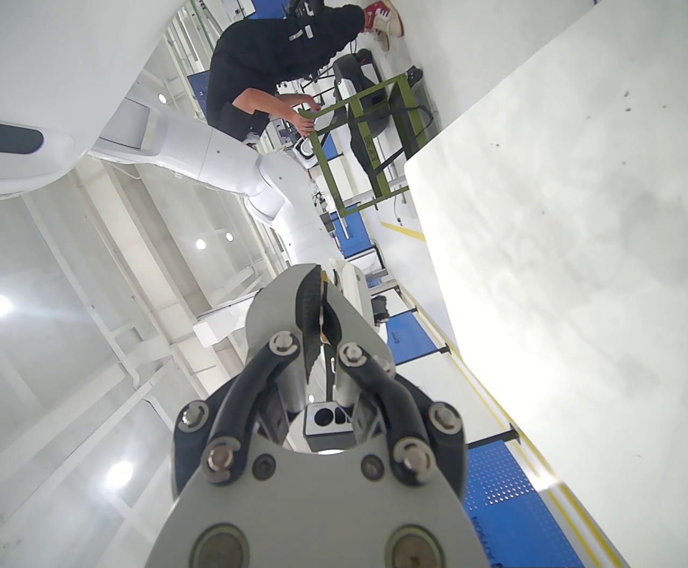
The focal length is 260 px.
[INFO] farther from viewpoint pixel [51, 337] vs pixel [201, 37]: pixel [201, 37]
[INFO] more distant: pixel [151, 39] or pixel [475, 429]: pixel [475, 429]
[INFO] point-to-point distance pixel [354, 232]–pixel [201, 37]: 4.57m
[INFO] pixel [354, 232] vs pixel [522, 106] nearer: pixel [522, 106]
